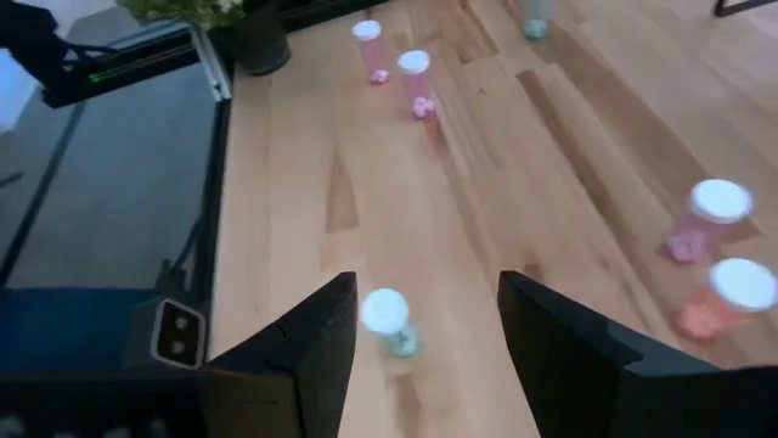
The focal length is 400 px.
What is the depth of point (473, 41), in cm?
45.0
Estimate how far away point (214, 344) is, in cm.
30.4
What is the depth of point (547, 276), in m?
0.28
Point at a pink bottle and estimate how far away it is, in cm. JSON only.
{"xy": [720, 200], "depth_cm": 21.8}
